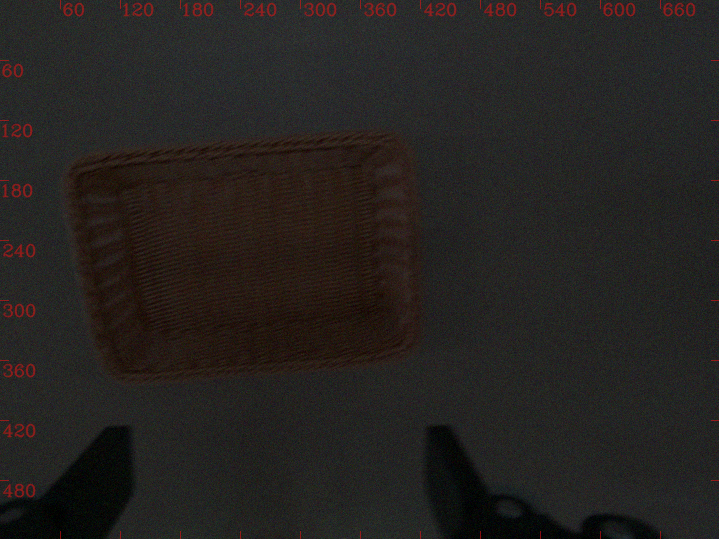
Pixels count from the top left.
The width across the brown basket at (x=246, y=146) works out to 24 centimeters.
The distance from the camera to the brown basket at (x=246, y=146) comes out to 48 centimeters.
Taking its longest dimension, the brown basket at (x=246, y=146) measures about 35 centimeters.
